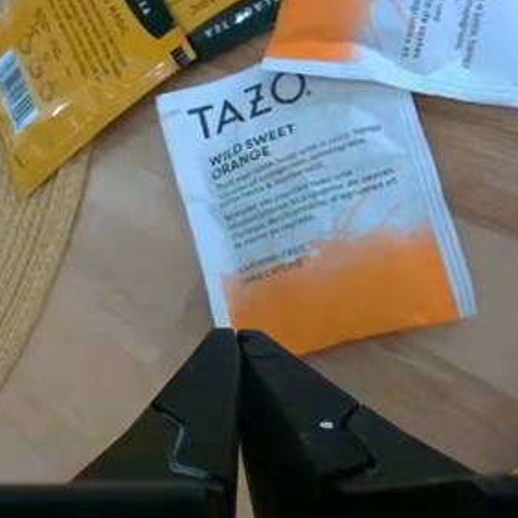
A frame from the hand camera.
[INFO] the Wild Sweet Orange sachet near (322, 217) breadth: 6.4 centimeters.
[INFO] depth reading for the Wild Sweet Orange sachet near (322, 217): 15.2 centimeters.
